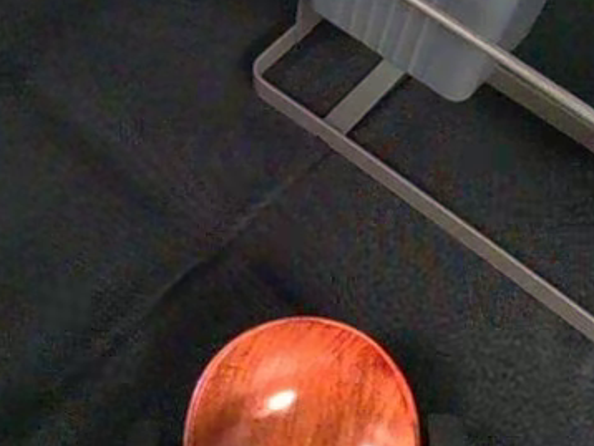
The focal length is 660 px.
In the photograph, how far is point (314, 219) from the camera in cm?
21.8

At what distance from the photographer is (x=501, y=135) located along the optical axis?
0.784ft

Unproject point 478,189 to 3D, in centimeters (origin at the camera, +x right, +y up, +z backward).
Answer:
(6.2, 1.2, -22.9)

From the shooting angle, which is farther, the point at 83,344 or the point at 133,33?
the point at 133,33

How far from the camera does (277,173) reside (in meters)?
0.22

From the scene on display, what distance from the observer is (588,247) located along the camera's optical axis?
0.22m

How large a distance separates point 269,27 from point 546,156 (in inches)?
4.42

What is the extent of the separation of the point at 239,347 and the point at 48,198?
3.60 inches

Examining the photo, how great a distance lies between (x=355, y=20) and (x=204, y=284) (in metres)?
0.09

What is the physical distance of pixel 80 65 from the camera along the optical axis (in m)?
0.24

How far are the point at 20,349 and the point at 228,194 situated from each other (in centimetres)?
8.2

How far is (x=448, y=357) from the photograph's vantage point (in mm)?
204

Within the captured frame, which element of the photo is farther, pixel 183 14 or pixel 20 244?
pixel 183 14

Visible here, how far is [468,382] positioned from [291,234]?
7.1 cm

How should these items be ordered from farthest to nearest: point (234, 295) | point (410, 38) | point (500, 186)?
point (500, 186)
point (234, 295)
point (410, 38)

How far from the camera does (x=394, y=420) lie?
6.62 inches

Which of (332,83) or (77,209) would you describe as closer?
(77,209)

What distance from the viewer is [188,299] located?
0.20 metres

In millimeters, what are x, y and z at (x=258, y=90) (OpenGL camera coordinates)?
(-14, 48, -234)

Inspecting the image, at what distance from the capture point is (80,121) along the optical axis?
0.23 m

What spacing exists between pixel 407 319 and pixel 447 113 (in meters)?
0.08

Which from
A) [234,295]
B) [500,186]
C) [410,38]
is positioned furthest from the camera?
[500,186]

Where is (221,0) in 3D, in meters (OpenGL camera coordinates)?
(-0.030, 0.088, -0.253)
